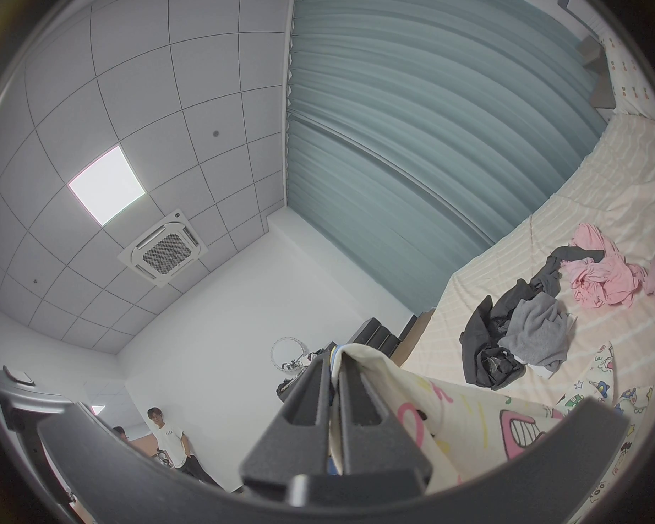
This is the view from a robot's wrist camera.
**Question:** What's the straight distance from the spot at pixel (x=219, y=186) over to the spot at pixel (x=367, y=252) (m)? No need to be exact. Digits only.
**Answer:** 2.1

**Question:** How much is the distance from the spot at pixel (x=421, y=330) to the spot at pixel (x=238, y=215) (m)? No need to be exact. Digits only.
**Answer:** 3.0

**Question:** Which one is less deep in the scene, the spot at pixel (x=308, y=322) or the spot at pixel (x=219, y=186)?
**Answer:** spot at pixel (x=219, y=186)

**Question:** Tell me the depth offset from the spot at pixel (x=453, y=333) to the spot at pixel (x=238, y=215). (Unit: m) No need to be exact. Digits only.
**Answer:** 1.8

**Question:** I want to know how far the spot at pixel (x=266, y=258) is from the camera. (Unit: m) No need to be exact. Digits only.
**Answer:** 3.1

**Question:** Distance of the spot at pixel (x=367, y=252) from the lens (m)? No need to be exact. Digits only.
**Answer:** 2.5

